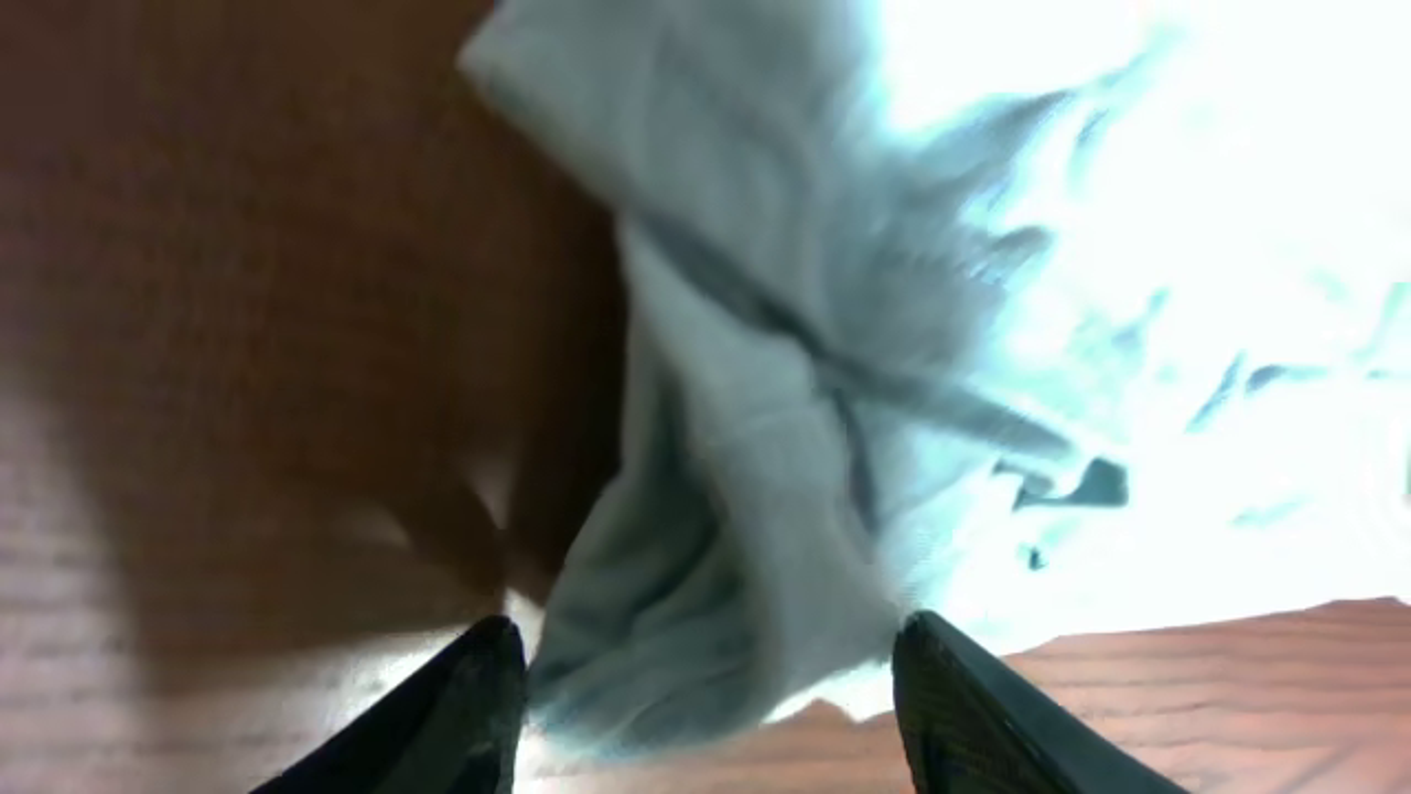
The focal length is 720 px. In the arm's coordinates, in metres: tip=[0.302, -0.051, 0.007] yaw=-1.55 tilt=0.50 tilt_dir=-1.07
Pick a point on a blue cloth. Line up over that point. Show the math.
Blue cloth: at (728, 596)
Going straight down, the gripper lands at: (674, 615)
Error right in the picture: about 0.008 m
Error up in the picture: about 0.002 m
Picture right, in the arm's axes = (cos(yaw), sin(yaw)) = (cos(-1.55), sin(-1.55)) = (0.021, -1.000)
Picture up, in the arm's axes = (-sin(yaw), cos(yaw)) = (1.000, 0.021)
Move = error right * picture right + error up * picture up = 0.008 * (0.021, -1.000) + 0.002 * (1.000, 0.021) = (0.002, -0.008) m
Target = tip + move = (0.302, -0.051) + (0.002, -0.008) = (0.304, -0.059) m
Distance to move = sqrt(0.002^2 + (-0.008)^2) = 0.008 m
Lined up to begin with (within 0.02 m)? 0.008 < 0.02, so yes
